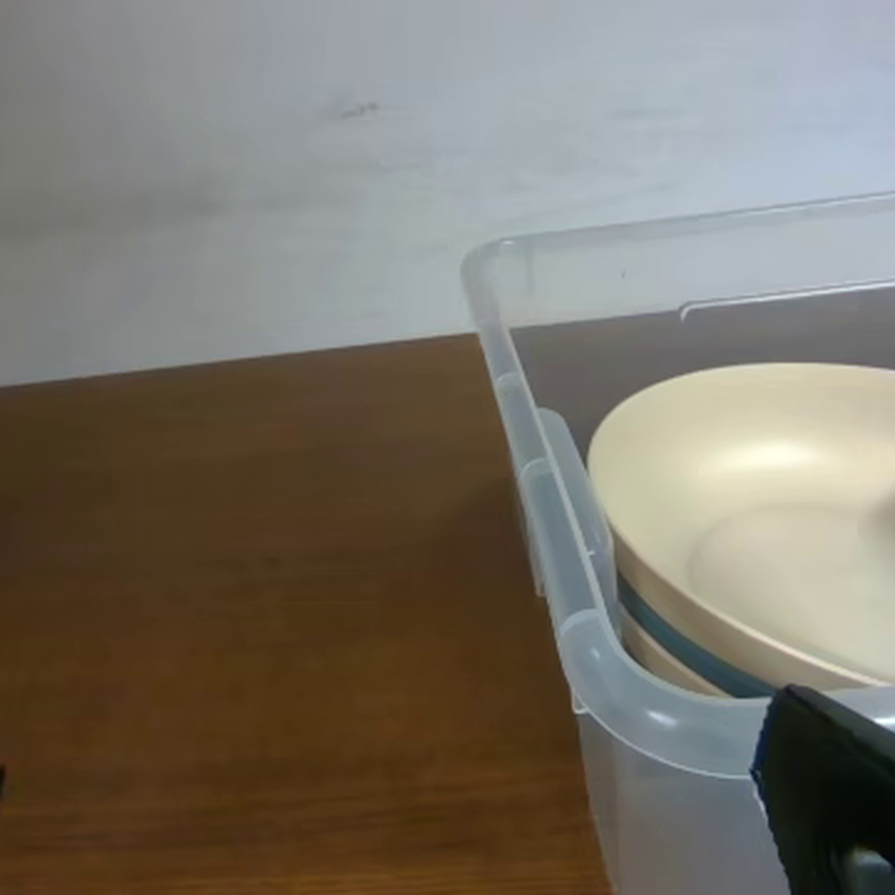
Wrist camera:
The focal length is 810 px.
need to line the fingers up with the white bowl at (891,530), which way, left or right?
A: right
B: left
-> A
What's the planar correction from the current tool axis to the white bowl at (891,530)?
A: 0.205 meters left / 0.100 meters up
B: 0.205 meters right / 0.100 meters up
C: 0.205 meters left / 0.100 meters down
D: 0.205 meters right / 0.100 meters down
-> D
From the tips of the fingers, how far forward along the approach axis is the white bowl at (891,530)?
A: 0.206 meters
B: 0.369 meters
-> A
